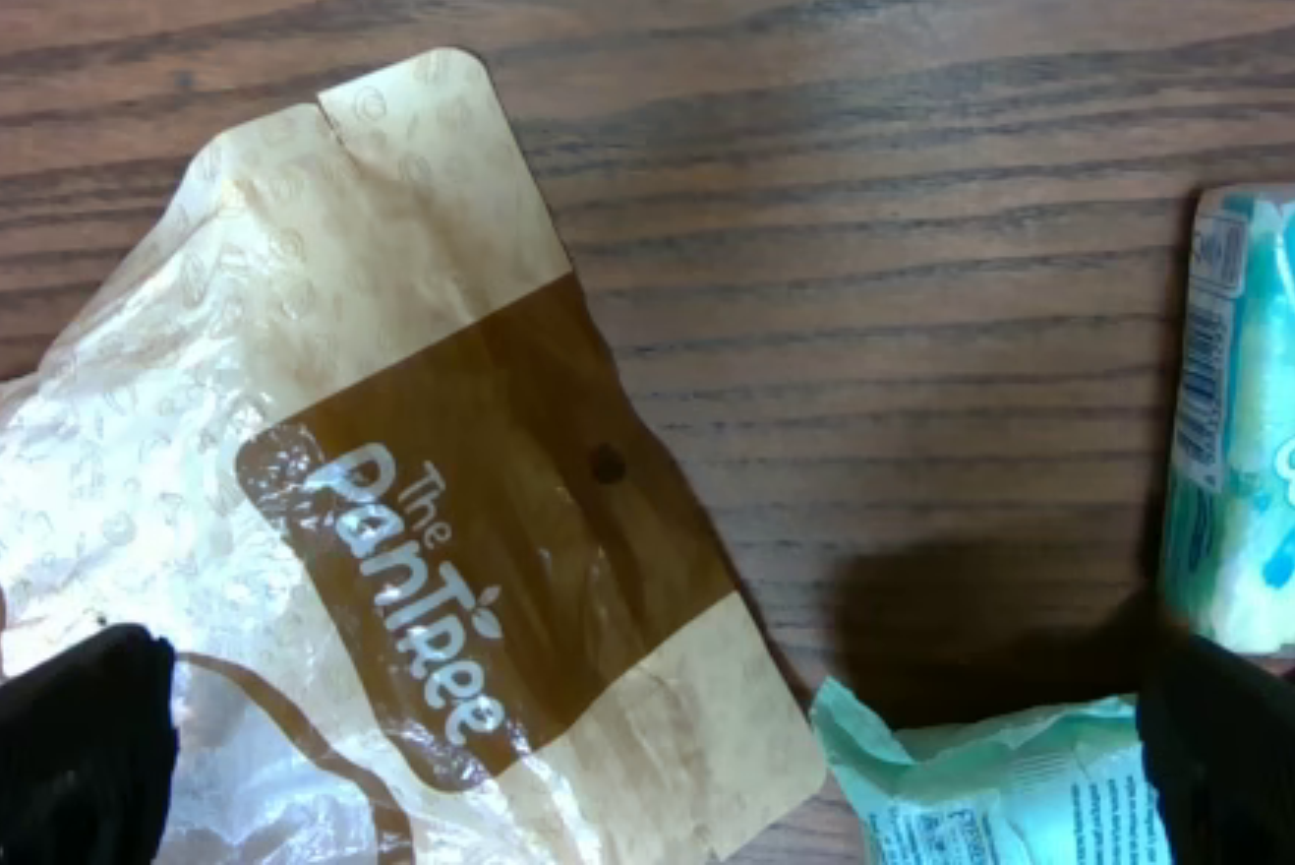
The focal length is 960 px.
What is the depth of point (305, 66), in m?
0.167
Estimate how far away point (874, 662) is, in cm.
19.0
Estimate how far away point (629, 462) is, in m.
0.175
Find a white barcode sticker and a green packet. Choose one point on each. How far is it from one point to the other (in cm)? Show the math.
White barcode sticker: pixel (1207, 308), depth ≈ 15.6 cm
Green packet: pixel (1019, 789), depth ≈ 15.5 cm
Gap in the image plane ≈ 8.5 cm
Depth gap = 15.6 - 15.5 = 0.1 cm
Straight-line distance = √(gap in the image plane² + depth gap²) = √(8.5² + 0.1²) = 8.5 cm
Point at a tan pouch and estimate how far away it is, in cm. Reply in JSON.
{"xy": [323, 467], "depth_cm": 14.8}
